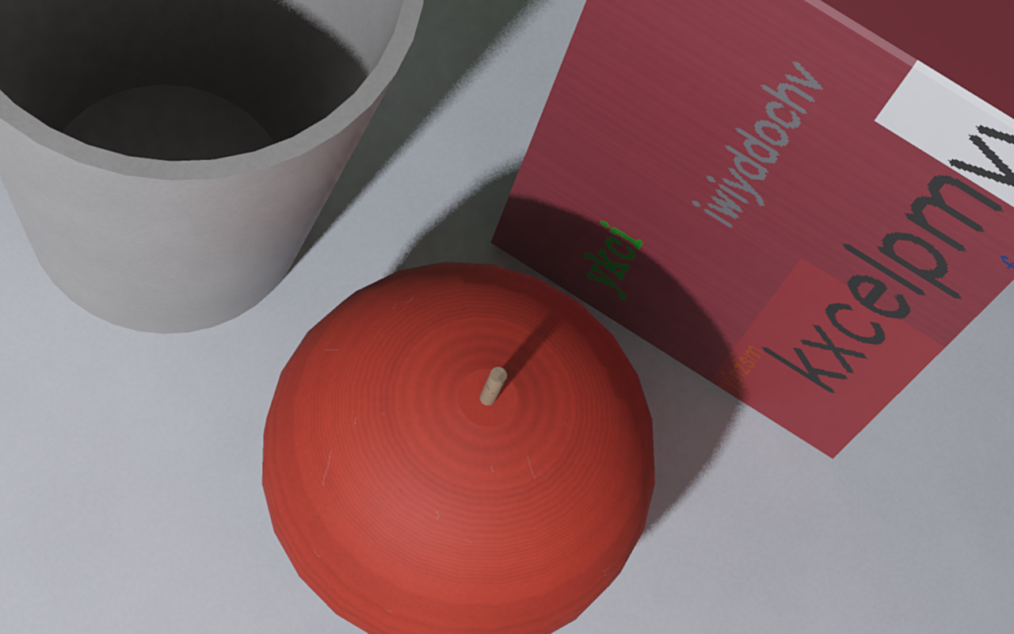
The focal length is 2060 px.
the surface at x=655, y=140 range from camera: 33.2 centimetres
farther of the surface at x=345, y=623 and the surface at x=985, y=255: the surface at x=345, y=623
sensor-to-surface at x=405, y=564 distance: 31.6 centimetres
